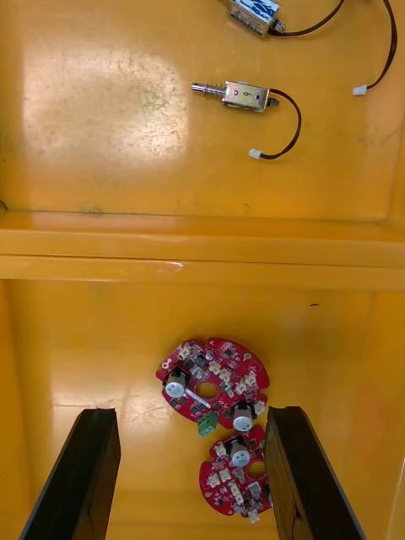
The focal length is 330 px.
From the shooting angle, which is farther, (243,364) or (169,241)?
(243,364)

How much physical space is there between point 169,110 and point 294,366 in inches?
9.04

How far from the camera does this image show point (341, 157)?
24.4 cm

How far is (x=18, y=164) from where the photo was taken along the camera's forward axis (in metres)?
0.248

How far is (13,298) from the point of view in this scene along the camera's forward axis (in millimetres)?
275

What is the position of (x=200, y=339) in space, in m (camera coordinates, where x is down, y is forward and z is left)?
(0.066, 0.280, -0.005)

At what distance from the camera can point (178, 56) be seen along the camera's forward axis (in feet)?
0.751

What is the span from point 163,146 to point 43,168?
9.2cm

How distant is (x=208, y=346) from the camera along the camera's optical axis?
0.872 feet

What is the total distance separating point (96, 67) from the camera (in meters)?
0.231

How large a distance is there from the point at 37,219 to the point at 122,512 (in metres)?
0.298

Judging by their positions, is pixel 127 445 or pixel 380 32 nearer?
pixel 380 32

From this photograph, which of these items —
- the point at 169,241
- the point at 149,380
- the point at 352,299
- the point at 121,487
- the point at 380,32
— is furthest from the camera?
the point at 121,487

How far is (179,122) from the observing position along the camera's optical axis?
24.0 centimetres

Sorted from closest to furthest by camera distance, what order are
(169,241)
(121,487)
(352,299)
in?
1. (169,241)
2. (352,299)
3. (121,487)

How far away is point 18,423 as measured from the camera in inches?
11.71

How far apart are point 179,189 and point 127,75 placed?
0.285ft

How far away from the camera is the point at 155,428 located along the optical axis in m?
0.302

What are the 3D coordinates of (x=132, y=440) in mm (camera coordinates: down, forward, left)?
(166, 306, 57)

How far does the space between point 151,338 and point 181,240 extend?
119 millimetres

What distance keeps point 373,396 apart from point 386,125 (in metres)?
0.211

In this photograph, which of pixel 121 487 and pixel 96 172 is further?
pixel 121 487

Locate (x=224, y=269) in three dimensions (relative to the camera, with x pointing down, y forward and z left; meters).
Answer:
(0.005, 0.198, -0.018)
